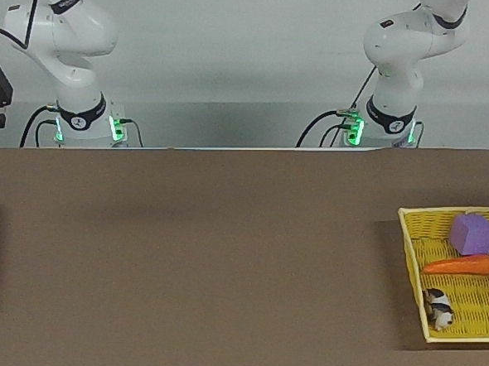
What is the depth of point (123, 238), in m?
1.08
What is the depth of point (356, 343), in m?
0.95
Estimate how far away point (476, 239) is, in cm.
100.6
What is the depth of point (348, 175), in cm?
120.4
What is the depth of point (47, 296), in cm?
99.8
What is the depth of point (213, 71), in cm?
180.0
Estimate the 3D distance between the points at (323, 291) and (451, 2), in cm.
62.6
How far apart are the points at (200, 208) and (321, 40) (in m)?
0.91
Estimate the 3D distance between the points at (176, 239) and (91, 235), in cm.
18.3
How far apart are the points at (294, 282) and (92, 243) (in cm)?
43.1
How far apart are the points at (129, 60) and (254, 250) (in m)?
1.03
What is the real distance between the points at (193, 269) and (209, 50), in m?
0.99
